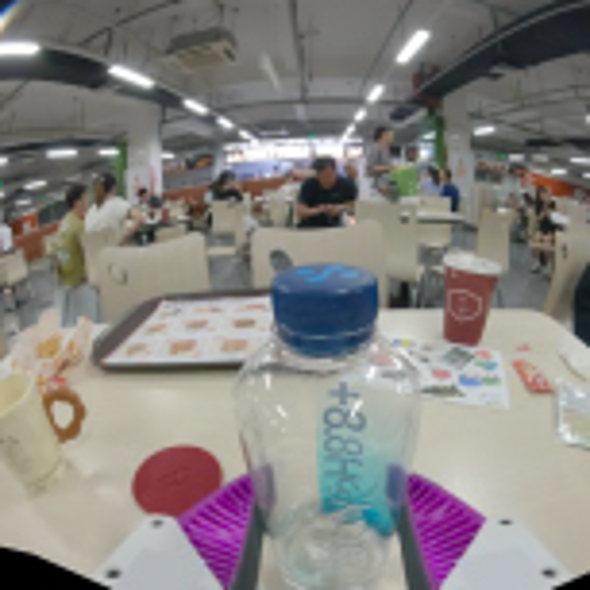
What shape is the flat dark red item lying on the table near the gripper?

Round

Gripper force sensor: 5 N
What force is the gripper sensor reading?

5 N

Which is farther away in this picture, the dark tray seen at column 190, row 329 or the flat red disc seen at column 175, row 480?

The dark tray

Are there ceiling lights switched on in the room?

Yes, they are on

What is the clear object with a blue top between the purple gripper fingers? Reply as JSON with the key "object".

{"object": "bottle"}

How much greater is the camera distance to the red paper cup seen at column 472, row 298 than to the spot at pixel column 476, row 468 (mm)? Don't use digits.

One hundred ninety millimetres

I want to know how far the spot at pixel column 453, row 356 is from the camera. (in mm) Don't use digits.

Four hundred thirty-four millimetres

